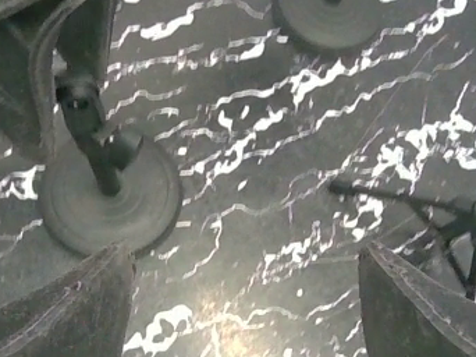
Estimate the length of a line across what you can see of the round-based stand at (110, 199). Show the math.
Actual size ≈ 11.3 cm
Opposite edges: (41, 205), (181, 193)
Size in the image = √((181 − 41)² + (205 − 193)²) = 141 px
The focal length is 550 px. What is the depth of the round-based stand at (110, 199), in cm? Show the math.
Distance from the camera = focal length × actual size ÷ size in the image = 550 × 11.3 ÷ 141 = 44.1 cm
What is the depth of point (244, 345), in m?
0.428
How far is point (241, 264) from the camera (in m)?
0.449
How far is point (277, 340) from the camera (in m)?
0.433
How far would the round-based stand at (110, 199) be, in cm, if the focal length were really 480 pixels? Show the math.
Distance from the camera = focal length × actual size ÷ size in the image = 480 × 11.3 ÷ 141 = 38.5 cm
